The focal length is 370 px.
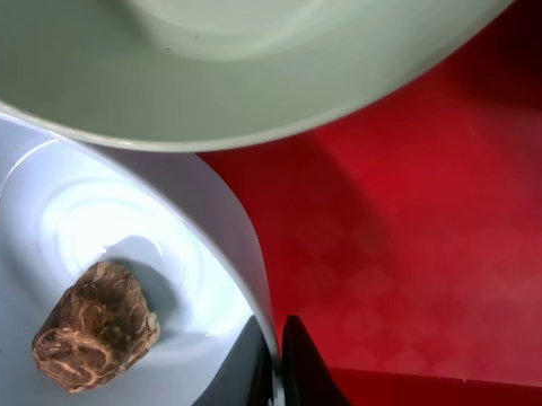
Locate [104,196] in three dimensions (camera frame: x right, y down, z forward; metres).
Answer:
(-0.054, -0.002, 0.120)

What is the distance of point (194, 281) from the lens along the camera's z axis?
0.130 m

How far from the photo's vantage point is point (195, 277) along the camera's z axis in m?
0.129

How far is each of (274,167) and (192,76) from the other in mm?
41

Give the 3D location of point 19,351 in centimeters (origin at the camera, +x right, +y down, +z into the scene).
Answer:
(-8.4, 4.9, 12.2)

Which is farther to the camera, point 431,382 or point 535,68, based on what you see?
point 431,382

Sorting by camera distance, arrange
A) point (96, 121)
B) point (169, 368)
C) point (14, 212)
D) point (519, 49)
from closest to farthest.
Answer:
point (96, 121), point (519, 49), point (14, 212), point (169, 368)

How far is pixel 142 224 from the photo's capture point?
126mm

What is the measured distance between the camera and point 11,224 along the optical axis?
4.58 inches

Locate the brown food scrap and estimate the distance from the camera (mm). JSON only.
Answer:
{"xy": [97, 325], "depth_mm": 114}

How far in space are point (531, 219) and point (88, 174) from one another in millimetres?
140

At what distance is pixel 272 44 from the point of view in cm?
9.1

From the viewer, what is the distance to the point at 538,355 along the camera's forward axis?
131 mm

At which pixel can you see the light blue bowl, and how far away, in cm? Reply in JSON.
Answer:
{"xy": [86, 226], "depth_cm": 11.8}

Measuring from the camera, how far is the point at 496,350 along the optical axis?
0.133 metres

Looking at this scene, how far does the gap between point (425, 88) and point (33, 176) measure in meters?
0.118

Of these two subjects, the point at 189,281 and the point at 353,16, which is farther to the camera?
the point at 189,281

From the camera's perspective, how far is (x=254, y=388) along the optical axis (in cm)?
6.1

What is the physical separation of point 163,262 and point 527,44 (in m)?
0.127
